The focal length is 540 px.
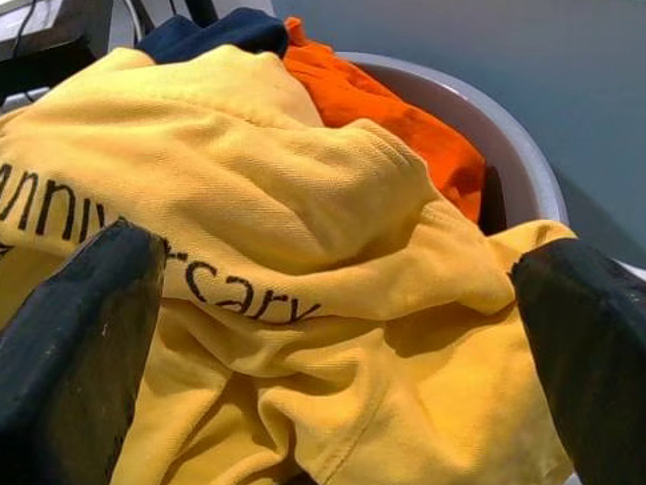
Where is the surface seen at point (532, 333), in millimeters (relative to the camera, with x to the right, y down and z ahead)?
(38, 17, 100)

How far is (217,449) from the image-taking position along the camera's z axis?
8.89 inches

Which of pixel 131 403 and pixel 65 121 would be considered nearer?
pixel 131 403

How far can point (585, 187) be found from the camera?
382mm

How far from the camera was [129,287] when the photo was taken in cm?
8.0

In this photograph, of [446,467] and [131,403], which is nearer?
[131,403]

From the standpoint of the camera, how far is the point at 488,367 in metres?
0.229

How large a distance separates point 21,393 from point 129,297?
0.083ft

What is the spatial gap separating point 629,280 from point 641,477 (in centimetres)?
2.6

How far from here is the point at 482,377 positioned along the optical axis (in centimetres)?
22.7

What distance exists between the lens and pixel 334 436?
217 mm

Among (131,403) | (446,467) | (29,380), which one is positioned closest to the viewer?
(29,380)

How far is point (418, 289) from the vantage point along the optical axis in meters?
0.231

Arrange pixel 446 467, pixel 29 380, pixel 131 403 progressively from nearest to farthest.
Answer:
pixel 29 380 → pixel 131 403 → pixel 446 467

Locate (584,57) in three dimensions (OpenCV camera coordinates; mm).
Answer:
(153, -108, 322)

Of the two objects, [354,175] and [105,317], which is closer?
[105,317]

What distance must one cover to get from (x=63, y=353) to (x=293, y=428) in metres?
0.177

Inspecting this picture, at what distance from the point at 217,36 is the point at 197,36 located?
0.015 meters

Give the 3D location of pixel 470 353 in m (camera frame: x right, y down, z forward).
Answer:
(0.063, 0.048, 0.235)

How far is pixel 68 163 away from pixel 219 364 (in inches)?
4.12

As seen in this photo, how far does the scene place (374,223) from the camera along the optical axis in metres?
0.230

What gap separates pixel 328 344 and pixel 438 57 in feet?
0.789

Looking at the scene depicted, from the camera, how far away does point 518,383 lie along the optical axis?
224 mm
